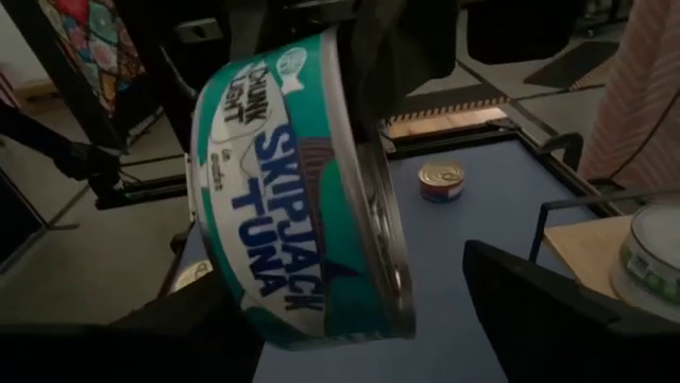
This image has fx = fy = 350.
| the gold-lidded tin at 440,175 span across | 79 millimetres |
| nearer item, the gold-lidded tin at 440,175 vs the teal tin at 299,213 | The teal tin |
